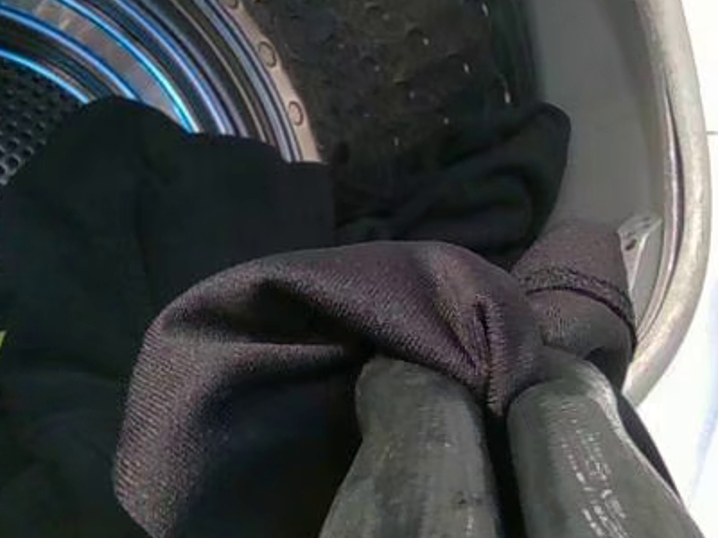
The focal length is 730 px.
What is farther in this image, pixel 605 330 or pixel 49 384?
pixel 49 384

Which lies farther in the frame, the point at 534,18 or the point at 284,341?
the point at 534,18

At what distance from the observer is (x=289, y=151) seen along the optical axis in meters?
0.69

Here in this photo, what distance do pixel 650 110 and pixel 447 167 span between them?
0.09m

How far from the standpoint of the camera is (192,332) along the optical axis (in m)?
0.09

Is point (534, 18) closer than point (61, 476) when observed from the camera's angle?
No

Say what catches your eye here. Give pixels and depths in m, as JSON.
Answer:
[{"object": "bunched cloth", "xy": [297, 343], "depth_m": 0.089}, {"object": "washer drum", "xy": [9, 92], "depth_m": 0.645}]

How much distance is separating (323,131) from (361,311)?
60.0 centimetres

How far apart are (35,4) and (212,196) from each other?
0.45 metres

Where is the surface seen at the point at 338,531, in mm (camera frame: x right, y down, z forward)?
(-2, 22, 61)

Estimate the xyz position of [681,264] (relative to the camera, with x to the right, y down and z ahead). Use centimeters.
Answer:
(11.8, -0.2, 25.9)

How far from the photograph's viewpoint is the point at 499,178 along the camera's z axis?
0.32 metres

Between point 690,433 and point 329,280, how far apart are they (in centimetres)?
21.4

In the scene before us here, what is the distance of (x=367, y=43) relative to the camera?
555 millimetres

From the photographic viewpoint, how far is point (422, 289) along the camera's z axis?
85mm

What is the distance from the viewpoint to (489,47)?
418 mm

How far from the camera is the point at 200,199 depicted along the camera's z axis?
0.950 ft

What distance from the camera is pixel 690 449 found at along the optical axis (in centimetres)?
24.9
